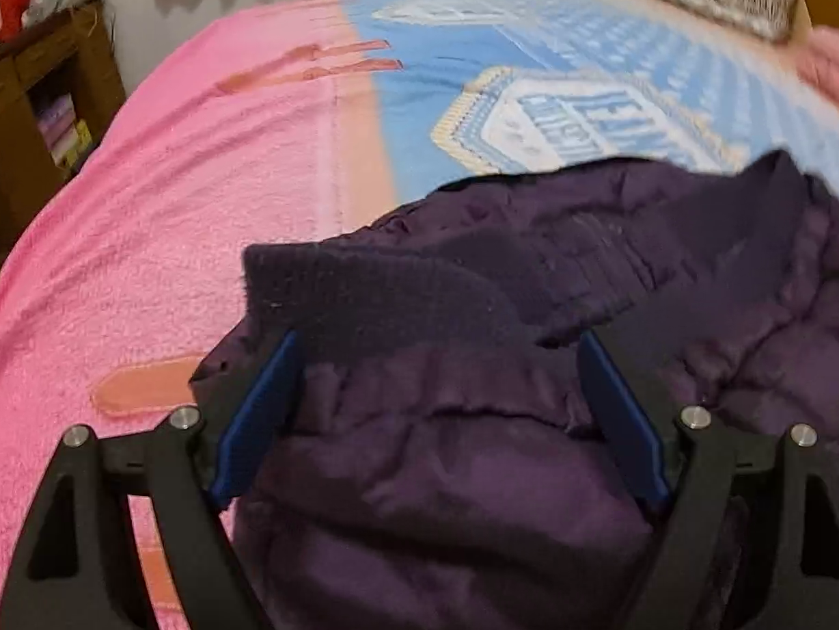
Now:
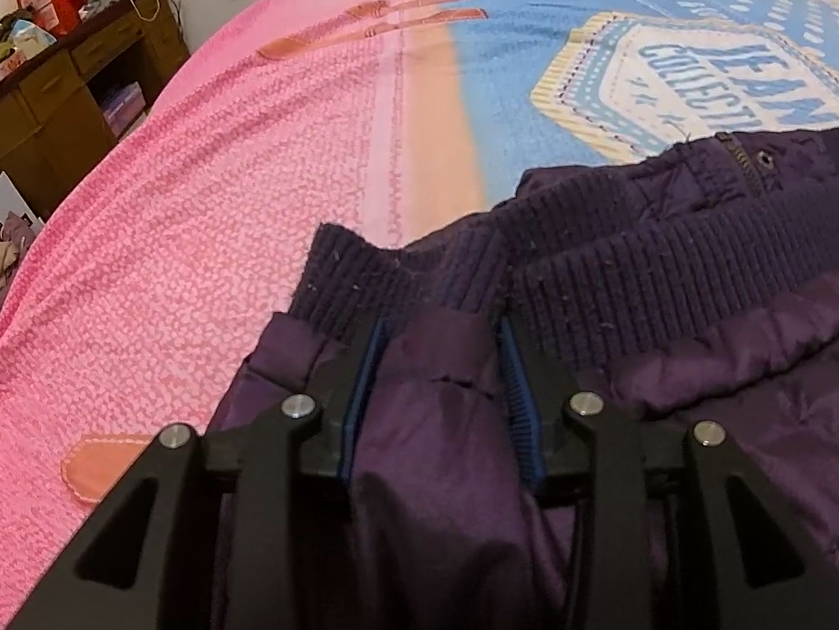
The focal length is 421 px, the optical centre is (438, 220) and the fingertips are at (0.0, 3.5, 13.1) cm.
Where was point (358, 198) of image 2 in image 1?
[312, 201]
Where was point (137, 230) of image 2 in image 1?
[141, 220]
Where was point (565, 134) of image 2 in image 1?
[454, 162]
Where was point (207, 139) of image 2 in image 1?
[189, 154]
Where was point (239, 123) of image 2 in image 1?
[214, 144]
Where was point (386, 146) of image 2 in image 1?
[328, 166]
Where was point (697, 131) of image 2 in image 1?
[549, 160]
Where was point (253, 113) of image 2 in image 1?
[224, 137]
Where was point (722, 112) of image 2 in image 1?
[573, 145]
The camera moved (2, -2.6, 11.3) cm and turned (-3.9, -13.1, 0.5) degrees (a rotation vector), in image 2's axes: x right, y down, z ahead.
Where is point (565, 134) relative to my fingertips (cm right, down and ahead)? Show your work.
In image 1: (454, 162)
Lens distortion: too large to triangulate
Depth by eye ≈ 24.6 cm
Right of the camera ≈ 7.8 cm
Down from the camera ≈ -5.3 cm
From the fingertips = (right, down, depth) - fingertips = (7.8, -5.3, 24.6) - (0.0, 3.5, 13.1) = (7.8, -8.8, 11.5) cm
If I closed now, would that point be between the fingertips? no
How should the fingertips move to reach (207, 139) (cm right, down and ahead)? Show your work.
In image 1: (189, 154)
Lens distortion: too large to triangulate
Depth by eye ≈ 28.6 cm
Right of the camera ≈ -17.9 cm
Down from the camera ≈ -6.3 cm
From the fingertips = (right, down, depth) - fingertips = (-17.9, -6.3, 28.6) - (0.0, 3.5, 13.1) = (-17.9, -9.8, 15.5) cm
If I closed now, would that point be between the fingertips? no
